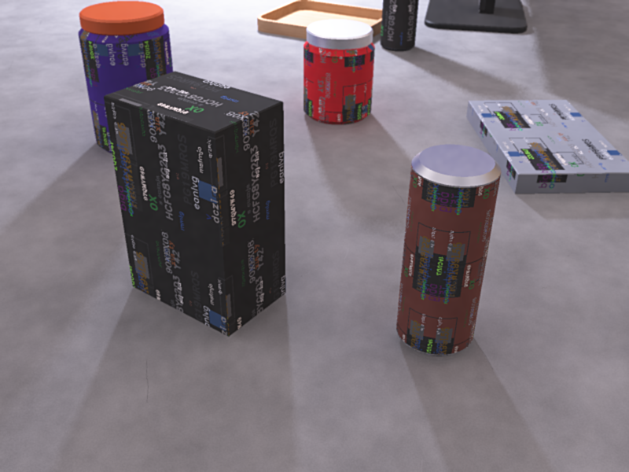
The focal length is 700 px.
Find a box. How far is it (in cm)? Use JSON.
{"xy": [548, 147], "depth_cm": 70.6}
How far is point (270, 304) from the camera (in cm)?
51.1
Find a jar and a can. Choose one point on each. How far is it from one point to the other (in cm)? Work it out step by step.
Jar: pixel (338, 71), depth ≈ 76.6 cm
Can: pixel (446, 247), depth ≈ 41.7 cm
Offset in the image plane ≈ 19.4 cm
Depth offset = 76.6 − 41.7 = 34.9 cm
Straight-line distance = √(offset in the image plane² + depth offset²) = √(19.4² + 34.9²) = 39.9 cm
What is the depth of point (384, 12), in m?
1.031
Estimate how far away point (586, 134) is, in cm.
73.6
